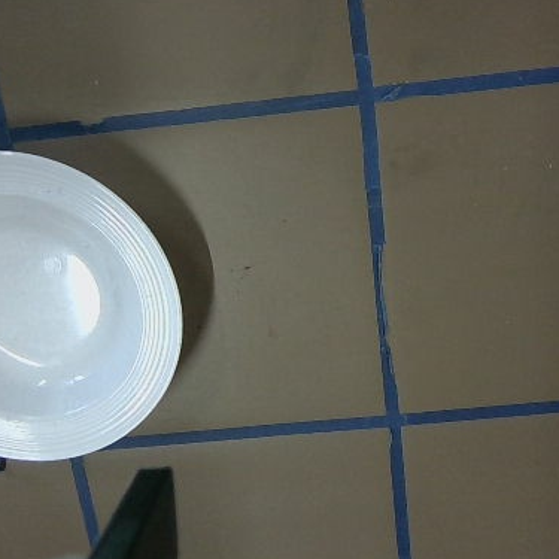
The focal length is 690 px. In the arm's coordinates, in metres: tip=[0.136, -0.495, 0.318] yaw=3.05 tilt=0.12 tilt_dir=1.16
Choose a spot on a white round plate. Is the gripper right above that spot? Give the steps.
White round plate: at (20, 303)
Going straight down, the gripper lands at: (365, 218)
Gap right in the image ≈ -0.247 m
Gap up in the image ≈ -0.059 m
Image right, in the arm's axes = (cos(yaw), sin(yaw)) = (cos(3.05), sin(3.05)) = (-0.996, 0.091)
Image up, in the arm's axes = (-sin(yaw), cos(yaw)) = (-0.091, -0.996)
Move = gap right × image right + gap up × image up = -0.247 × (-0.996, 0.091) + (-0.059) × (-0.091, -0.996) = (0.251, 0.036) m
New position = tip + move = (0.136, -0.495) + (0.251, 0.036) = (0.387, -0.459) m
Distance to move = √(0.251² + 0.036²) = 0.254 m
Lined up (within 0.02 m)? 0.254 ≥ 0.02, so no
